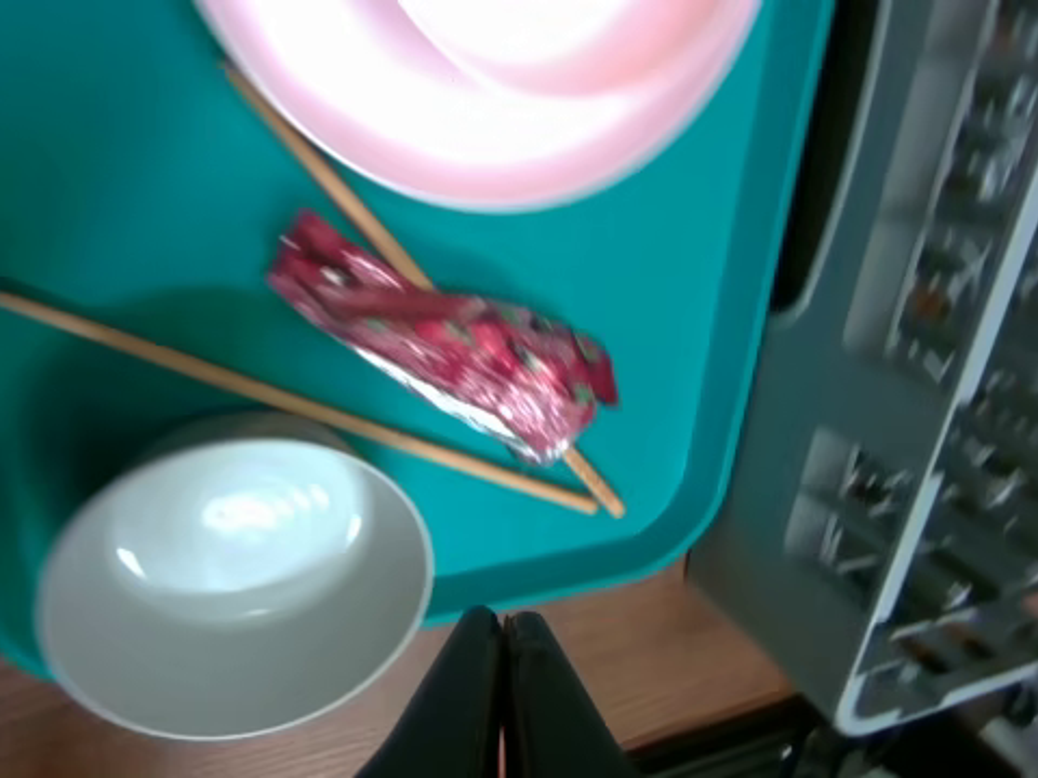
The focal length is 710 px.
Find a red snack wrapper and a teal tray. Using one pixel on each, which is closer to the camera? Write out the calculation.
Red snack wrapper: pixel (513, 374), depth ~ 25.3 cm
Teal tray: pixel (57, 161), depth ~ 19.9 cm
Depths: 19.9 < 25.3
Answer: teal tray
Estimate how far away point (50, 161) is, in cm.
19.8
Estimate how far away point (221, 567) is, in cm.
26.5
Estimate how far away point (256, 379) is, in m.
0.244
